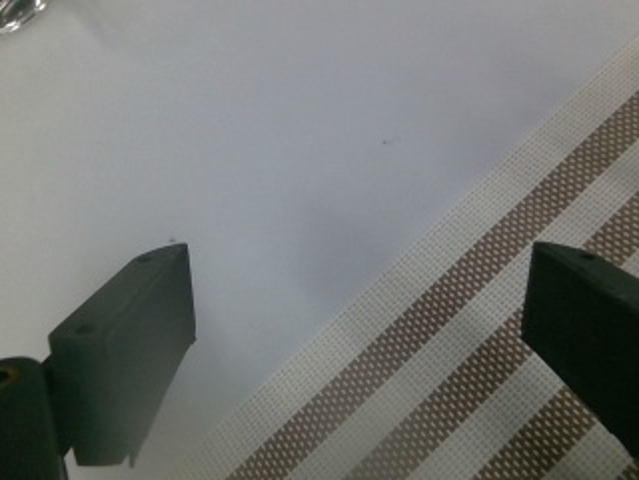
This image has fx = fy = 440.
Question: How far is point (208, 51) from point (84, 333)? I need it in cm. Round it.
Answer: 17 cm.

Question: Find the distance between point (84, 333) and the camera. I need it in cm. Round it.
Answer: 7 cm.

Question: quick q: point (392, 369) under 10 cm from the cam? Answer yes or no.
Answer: No.

